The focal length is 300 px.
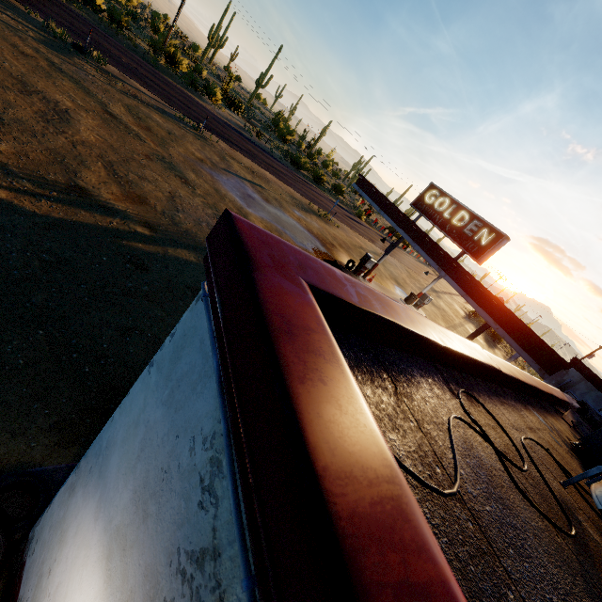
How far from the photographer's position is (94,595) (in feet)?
4.41

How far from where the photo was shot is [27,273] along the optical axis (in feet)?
18.0

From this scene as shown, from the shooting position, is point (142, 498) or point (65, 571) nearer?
point (142, 498)

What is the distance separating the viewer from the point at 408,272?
35.9 m

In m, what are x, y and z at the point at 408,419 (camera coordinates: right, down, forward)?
(0.49, 0.54, 1.37)

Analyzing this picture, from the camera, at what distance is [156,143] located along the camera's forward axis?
45.3ft

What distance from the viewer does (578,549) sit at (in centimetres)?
158

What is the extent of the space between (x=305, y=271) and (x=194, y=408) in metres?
0.74

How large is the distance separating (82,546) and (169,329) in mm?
5293

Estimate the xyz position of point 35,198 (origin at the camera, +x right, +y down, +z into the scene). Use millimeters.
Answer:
(-6062, -2350, 6867)

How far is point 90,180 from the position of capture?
340 inches

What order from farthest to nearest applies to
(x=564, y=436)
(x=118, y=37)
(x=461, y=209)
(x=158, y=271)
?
(x=118, y=37)
(x=461, y=209)
(x=158, y=271)
(x=564, y=436)

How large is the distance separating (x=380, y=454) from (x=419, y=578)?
242 millimetres

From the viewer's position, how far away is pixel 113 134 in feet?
38.3

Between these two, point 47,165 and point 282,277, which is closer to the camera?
point 282,277

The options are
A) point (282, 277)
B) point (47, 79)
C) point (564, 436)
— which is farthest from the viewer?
point (47, 79)

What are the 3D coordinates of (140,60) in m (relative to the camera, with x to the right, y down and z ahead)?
(-12.35, -18.50, 23.17)

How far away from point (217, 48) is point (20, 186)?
73.1 metres

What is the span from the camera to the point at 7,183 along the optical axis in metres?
6.64

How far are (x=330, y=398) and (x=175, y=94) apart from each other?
1114 inches

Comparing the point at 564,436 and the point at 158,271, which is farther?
the point at 158,271

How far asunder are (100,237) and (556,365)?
12982 millimetres

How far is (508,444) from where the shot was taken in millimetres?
2068
